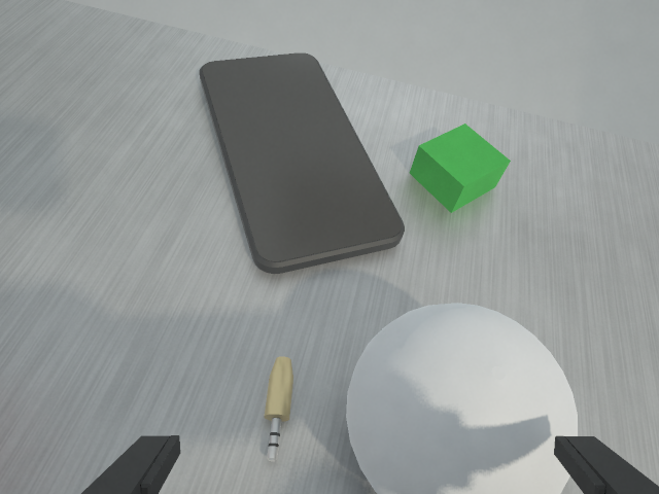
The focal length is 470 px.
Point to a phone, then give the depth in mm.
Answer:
[296, 164], 235 mm

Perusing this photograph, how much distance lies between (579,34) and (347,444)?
8.559 ft

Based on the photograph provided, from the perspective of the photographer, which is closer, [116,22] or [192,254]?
[192,254]

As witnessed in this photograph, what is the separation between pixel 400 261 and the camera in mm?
217

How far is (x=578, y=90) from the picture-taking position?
6.445 ft

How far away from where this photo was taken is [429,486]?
116mm

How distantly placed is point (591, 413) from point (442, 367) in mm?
104

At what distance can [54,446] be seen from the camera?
158 millimetres

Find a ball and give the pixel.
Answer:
(459, 406)

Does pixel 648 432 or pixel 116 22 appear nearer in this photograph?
pixel 648 432

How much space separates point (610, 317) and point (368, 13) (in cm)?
221.1

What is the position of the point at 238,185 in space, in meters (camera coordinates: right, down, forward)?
(-0.043, -0.029, 0.222)

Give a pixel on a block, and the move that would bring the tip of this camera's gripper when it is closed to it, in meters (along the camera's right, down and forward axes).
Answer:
[458, 167], offset (0.054, -0.083, 0.122)

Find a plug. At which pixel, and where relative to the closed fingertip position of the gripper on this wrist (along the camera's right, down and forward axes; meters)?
(278,401), offset (-0.026, 0.009, 0.058)

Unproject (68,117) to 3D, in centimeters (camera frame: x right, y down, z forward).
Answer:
(-13.7, -6.8, 24.8)

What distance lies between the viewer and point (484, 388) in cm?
11.6

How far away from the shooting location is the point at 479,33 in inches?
84.38

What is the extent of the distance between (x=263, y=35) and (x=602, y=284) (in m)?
1.982

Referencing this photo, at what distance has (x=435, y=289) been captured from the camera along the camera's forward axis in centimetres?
21.0

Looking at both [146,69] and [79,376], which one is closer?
[79,376]

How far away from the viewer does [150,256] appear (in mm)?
204
